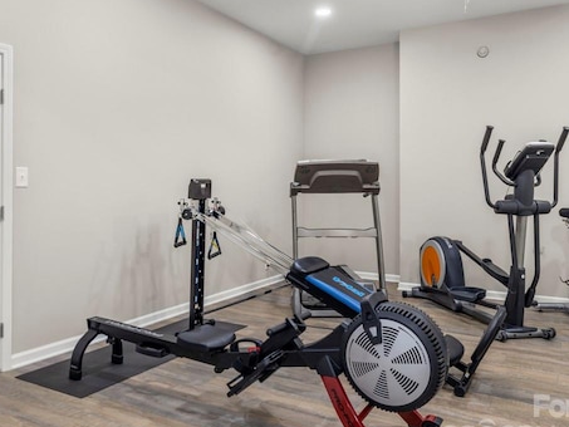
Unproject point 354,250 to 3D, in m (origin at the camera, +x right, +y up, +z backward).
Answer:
(0.90, -0.47, -6.35)

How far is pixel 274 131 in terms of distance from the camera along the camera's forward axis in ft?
19.5

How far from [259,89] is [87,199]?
272cm

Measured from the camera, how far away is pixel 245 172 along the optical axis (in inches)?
213

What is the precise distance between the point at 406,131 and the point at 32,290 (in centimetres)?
415

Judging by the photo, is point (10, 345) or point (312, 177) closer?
point (10, 345)

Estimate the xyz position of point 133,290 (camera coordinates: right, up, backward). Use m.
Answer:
(-1.24, -0.63, -3.98)

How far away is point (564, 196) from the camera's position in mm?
4959

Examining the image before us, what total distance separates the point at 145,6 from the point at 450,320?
3.75 meters

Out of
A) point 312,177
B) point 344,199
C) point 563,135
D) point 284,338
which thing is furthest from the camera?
point 344,199

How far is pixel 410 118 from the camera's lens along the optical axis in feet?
18.3

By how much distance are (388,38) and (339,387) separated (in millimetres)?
4757

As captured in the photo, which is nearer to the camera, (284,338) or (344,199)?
(284,338)

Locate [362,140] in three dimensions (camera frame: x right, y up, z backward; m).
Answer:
(0.98, 0.93, -6.23)

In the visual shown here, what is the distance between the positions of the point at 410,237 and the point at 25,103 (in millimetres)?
4126

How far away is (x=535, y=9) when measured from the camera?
16.3 feet

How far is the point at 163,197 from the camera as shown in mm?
4252

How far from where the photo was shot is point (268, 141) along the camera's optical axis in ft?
19.0

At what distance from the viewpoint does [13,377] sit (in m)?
2.92

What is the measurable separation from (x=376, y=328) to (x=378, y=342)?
53 millimetres

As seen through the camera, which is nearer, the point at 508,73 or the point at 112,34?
the point at 112,34

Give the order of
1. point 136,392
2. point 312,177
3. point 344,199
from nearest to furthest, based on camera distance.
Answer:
point 136,392 → point 312,177 → point 344,199

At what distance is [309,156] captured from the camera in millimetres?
6614
